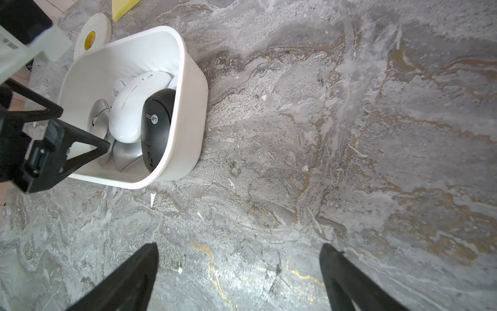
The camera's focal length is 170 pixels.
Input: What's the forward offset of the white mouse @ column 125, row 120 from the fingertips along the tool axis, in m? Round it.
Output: 0.14 m.
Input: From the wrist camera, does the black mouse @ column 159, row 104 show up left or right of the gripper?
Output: Left.
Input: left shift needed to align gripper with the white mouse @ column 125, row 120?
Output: Yep.
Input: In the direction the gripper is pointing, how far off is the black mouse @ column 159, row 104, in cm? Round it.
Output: 12 cm.
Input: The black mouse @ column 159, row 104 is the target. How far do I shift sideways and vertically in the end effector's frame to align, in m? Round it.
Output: Left by 0.08 m; up by 0.05 m.
